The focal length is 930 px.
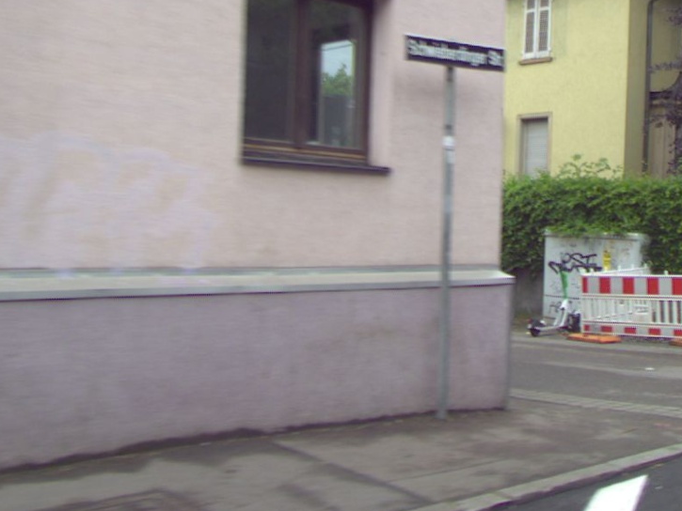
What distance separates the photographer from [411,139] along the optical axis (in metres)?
7.48

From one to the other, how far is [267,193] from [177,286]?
1.02 m

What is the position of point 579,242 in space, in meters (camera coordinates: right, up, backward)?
(4.38, 0.22, -17.02)

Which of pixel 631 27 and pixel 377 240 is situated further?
pixel 631 27

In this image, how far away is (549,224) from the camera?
17.5 metres

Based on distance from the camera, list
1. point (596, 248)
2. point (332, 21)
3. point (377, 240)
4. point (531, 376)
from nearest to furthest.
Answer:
point (377, 240)
point (332, 21)
point (531, 376)
point (596, 248)

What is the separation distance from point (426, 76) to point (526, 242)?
11.1 m

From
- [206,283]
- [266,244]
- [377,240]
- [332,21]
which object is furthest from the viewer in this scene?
[332,21]

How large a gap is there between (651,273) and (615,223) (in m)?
2.61

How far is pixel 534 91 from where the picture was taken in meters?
23.8

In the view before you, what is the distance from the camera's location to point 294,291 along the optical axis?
6.61 meters

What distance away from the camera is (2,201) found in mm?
5421

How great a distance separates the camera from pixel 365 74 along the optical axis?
7.44 meters

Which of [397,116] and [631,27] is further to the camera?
[631,27]

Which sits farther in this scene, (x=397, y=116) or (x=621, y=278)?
(x=621, y=278)

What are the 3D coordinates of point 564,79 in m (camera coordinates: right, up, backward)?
(5.58, 4.24, -23.02)

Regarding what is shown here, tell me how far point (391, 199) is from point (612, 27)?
16515mm

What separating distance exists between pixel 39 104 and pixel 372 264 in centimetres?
280

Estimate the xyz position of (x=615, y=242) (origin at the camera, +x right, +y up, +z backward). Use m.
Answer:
(4.88, 0.21, -16.46)

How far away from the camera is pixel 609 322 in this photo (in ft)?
48.0

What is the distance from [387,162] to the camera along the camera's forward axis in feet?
24.1

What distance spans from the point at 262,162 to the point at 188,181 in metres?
0.62

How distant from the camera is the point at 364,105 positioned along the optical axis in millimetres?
7453
